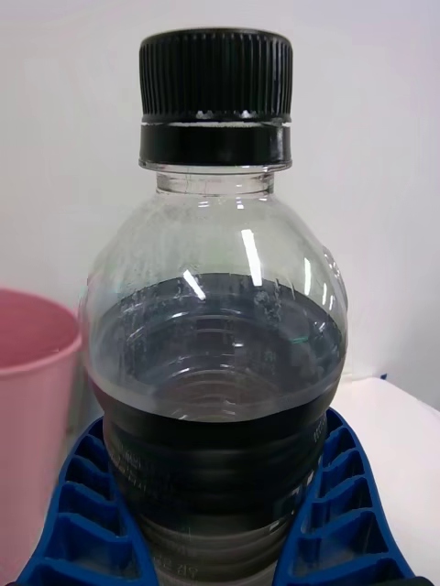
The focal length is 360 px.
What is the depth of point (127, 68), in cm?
37.2
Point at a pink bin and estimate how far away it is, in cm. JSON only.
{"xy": [33, 404], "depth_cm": 24.6}
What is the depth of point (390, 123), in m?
0.604
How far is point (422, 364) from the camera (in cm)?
105.6
